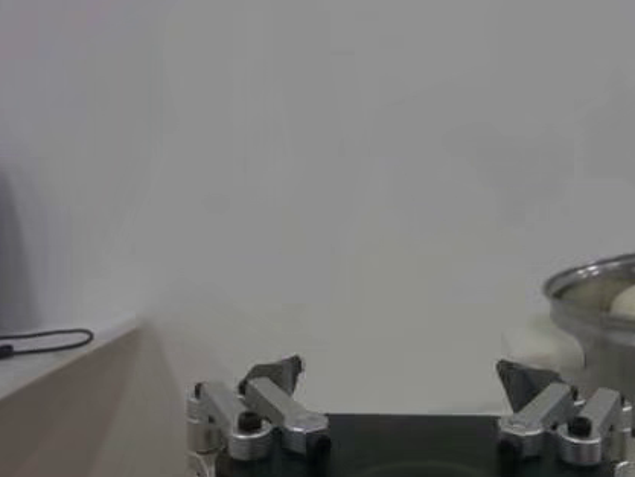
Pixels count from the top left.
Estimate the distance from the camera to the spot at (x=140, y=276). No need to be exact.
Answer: About 72 cm.
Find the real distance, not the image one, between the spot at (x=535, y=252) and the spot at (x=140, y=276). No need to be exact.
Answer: About 54 cm.
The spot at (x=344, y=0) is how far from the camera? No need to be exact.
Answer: About 66 cm.
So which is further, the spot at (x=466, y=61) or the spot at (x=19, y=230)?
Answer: The spot at (x=19, y=230).
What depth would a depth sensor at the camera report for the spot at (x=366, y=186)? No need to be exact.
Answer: About 67 cm.
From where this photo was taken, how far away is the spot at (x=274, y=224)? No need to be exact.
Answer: About 69 cm.
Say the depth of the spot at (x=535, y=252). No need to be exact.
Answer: About 64 cm.
